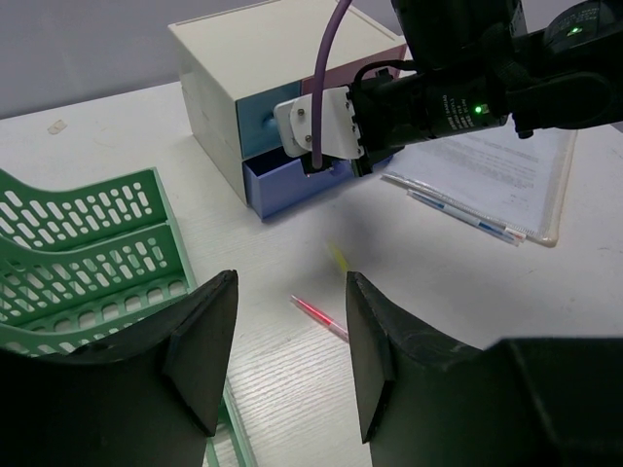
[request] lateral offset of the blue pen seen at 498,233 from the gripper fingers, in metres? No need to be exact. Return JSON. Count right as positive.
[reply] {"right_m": 0.25}
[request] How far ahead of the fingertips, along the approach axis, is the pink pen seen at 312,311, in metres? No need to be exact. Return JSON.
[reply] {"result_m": 0.12}
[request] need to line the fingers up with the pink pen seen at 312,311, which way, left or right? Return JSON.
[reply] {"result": "right"}
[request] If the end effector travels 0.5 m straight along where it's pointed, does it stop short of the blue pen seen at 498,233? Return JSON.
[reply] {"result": false}
